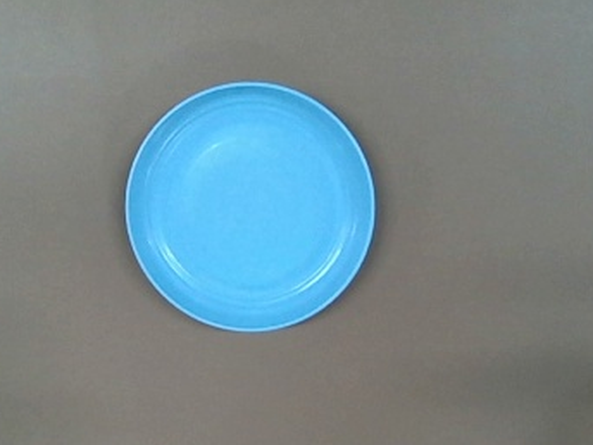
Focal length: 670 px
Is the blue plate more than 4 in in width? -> Yes.
